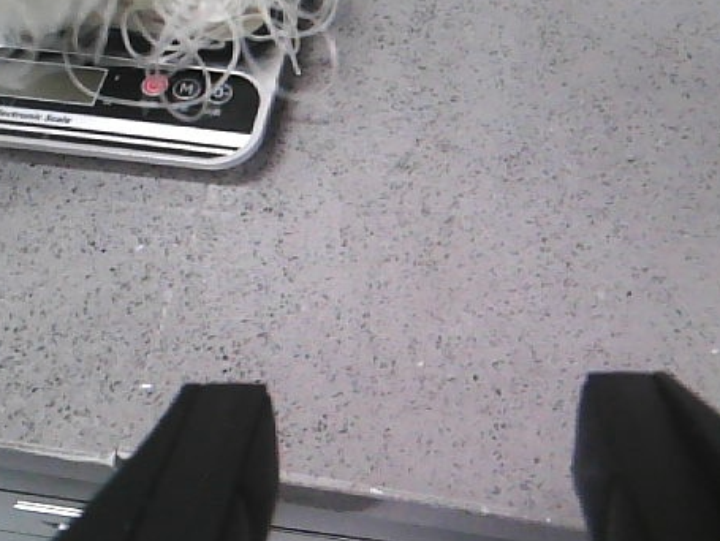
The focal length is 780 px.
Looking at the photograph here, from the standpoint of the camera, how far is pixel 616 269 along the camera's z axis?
32.5 cm

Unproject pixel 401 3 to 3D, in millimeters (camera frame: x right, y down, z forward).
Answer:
(22, -141, 404)

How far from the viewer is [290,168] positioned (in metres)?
0.36

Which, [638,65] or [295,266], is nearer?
[295,266]

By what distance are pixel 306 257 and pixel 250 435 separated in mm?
238

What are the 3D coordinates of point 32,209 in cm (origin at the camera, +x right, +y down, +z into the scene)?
(-14.2, -2.7, 35.1)

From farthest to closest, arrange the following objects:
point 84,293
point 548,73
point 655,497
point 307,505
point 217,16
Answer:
1. point 548,73
2. point 217,16
3. point 84,293
4. point 307,505
5. point 655,497

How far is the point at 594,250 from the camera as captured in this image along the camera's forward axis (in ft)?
1.08

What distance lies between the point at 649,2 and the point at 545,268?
17.5 cm

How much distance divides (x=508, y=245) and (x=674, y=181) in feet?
0.28

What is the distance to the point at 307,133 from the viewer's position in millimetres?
365

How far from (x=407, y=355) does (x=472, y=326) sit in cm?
2.9

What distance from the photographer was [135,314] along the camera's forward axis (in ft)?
1.07

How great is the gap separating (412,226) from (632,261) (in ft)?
0.31

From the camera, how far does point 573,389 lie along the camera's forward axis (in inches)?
11.88

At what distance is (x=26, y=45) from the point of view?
0.37 metres

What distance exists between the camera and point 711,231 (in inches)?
13.07

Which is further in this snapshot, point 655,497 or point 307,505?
point 307,505

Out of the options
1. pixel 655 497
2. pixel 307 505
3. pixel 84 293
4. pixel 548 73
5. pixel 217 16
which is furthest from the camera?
pixel 548 73

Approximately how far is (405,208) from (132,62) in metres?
0.14

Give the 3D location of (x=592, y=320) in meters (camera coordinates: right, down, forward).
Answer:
(0.095, 0.020, 0.315)

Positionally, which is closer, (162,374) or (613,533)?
(613,533)

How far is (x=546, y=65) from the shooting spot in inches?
14.98
